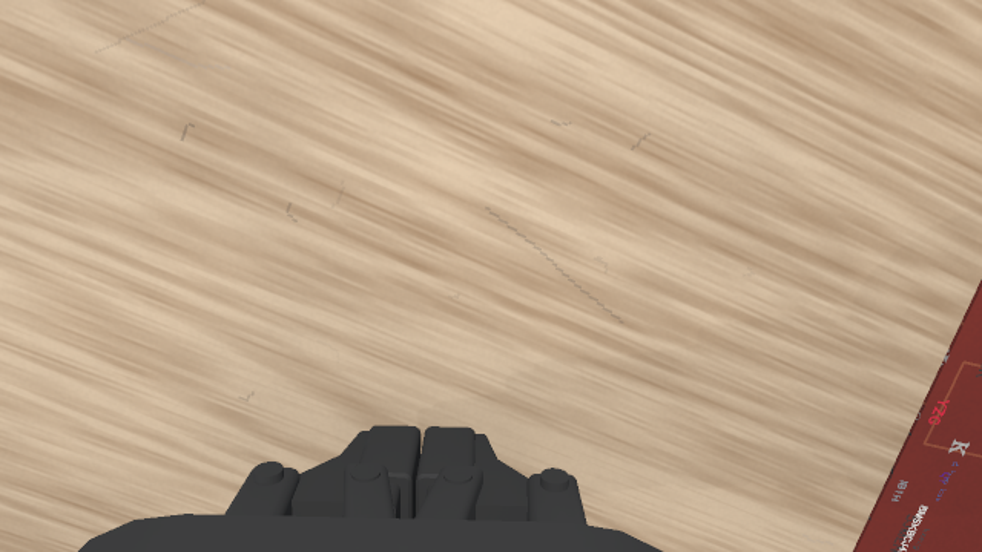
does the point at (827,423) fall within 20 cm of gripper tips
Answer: Yes.
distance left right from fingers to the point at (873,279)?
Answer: 8.3 cm right.
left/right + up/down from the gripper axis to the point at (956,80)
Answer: 9.1 cm right, 7.1 cm up.
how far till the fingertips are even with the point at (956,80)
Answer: Around 0.7 cm.
